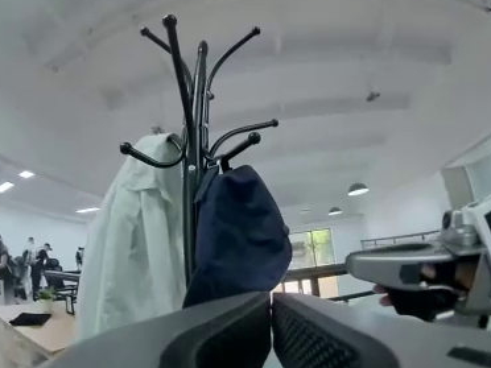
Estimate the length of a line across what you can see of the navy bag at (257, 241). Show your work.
Actual span ≈ 13.3 cm
Endpoints: (197, 233), (291, 247)
Apparent span = sqrt((291 - 197)^2 + (247 - 233)^2) = 95 px
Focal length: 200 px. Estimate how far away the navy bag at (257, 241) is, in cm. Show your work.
Depth = focal length * actual span / apparent span = 200 * 13.3 / 95 = 28.0 cm
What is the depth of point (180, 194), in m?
0.402
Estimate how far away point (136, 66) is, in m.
2.136
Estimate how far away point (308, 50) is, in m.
2.394
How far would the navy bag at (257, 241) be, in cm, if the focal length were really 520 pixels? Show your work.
Depth = focal length * actual span / apparent span = 520 * 13.3 / 95 = 72.8 cm
